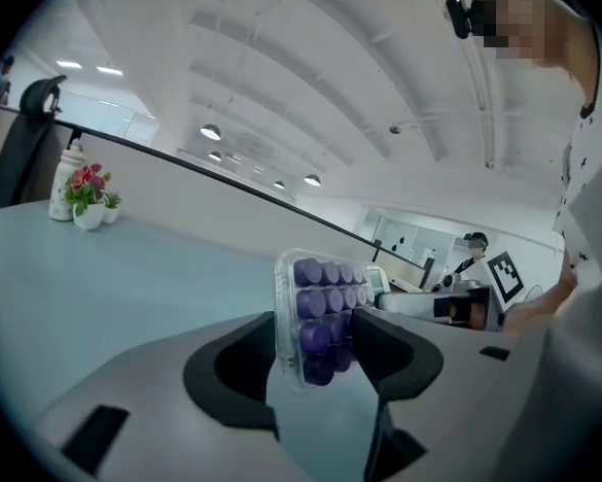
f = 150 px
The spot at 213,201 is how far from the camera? 0.546 metres.
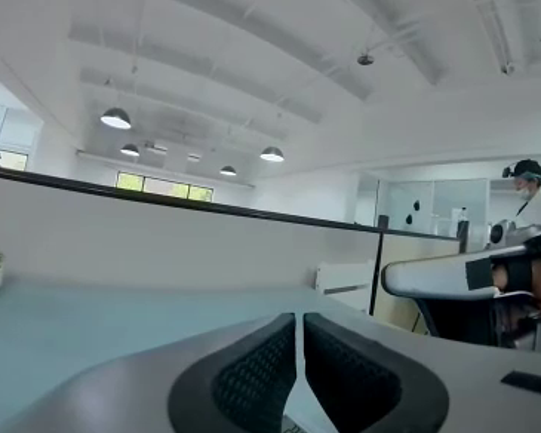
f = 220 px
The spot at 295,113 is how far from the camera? 4.823 metres.
